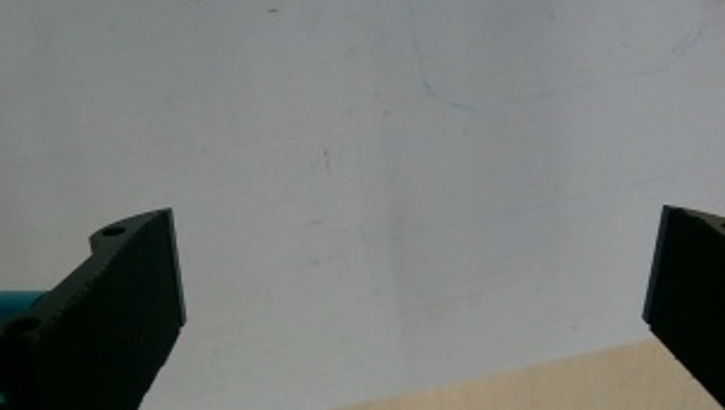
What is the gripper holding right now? Nothing, it's empty
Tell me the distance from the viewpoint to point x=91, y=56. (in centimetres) 27.7 centimetres
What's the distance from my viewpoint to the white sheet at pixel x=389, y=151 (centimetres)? 31.6 centimetres
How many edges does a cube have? A cube has 12 edges.
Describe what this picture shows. Two dark gripper fingers are spread apart over a scuffed white surface with a faint blue curved line, and a light tan area shows along the bottom edge.
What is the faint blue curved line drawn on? The white surface
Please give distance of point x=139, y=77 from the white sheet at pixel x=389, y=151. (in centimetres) 14.9 centimetres
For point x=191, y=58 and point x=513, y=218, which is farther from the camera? point x=513, y=218
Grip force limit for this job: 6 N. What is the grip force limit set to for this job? The grip force limit is 6 N.
